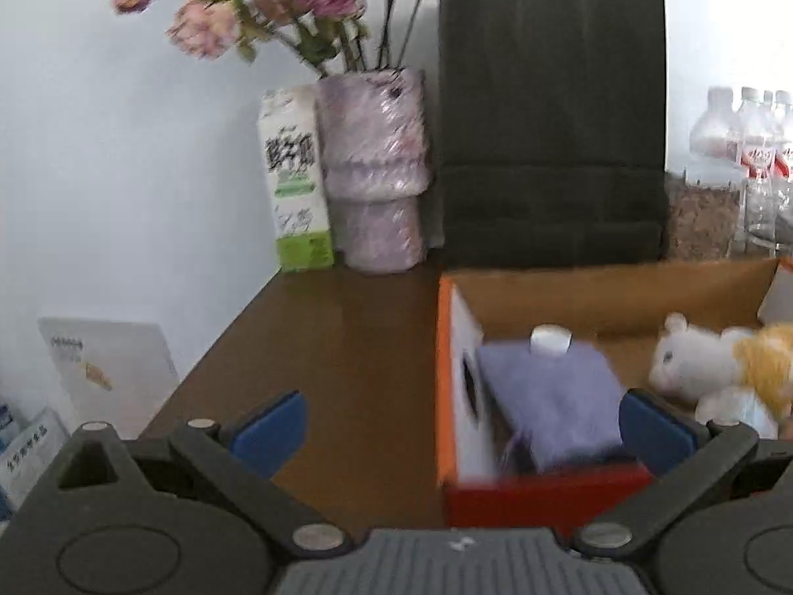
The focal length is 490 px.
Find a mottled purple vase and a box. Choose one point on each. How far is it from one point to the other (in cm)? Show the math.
Mottled purple vase: pixel (371, 116), depth ≈ 51.1 cm
Box: pixel (287, 124), depth ≈ 54.7 cm
Gap across the image ≈ 11.2 cm
Depth gap = 54.7 - 51.1 = 3.6 cm
Distance = √(gap across the image² + depth gap²) = √(11.2² + 3.6²) = 11.8 cm
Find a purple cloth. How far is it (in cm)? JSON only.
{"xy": [561, 403], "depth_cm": 29.9}
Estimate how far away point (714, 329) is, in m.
0.434
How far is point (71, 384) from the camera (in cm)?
90.5
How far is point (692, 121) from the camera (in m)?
0.601
